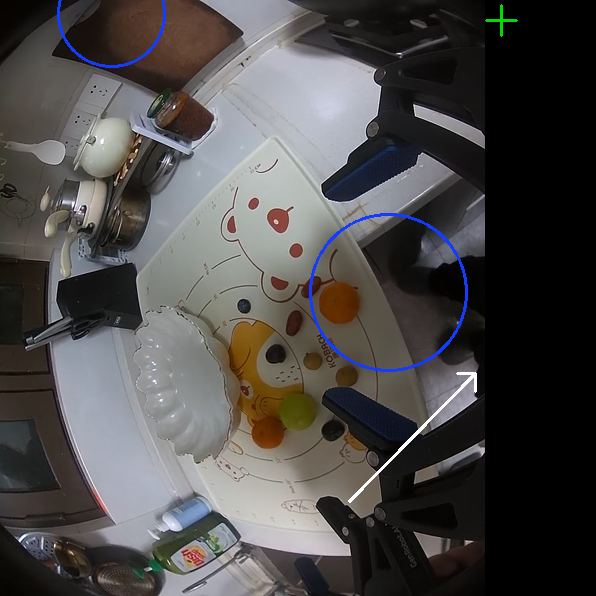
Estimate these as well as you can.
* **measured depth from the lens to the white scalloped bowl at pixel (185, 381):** 41.8 cm
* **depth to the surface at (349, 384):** 22.8 cm
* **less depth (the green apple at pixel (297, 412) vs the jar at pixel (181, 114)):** the green apple
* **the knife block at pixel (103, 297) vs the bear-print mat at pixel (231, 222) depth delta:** 8.9 cm
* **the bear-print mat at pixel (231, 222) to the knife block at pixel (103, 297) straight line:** 35.8 cm
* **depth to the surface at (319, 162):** 27.9 cm
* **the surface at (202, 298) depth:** 40.5 cm
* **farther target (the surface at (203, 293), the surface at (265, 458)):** the surface at (203, 293)
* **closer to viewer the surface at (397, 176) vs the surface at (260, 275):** the surface at (397, 176)
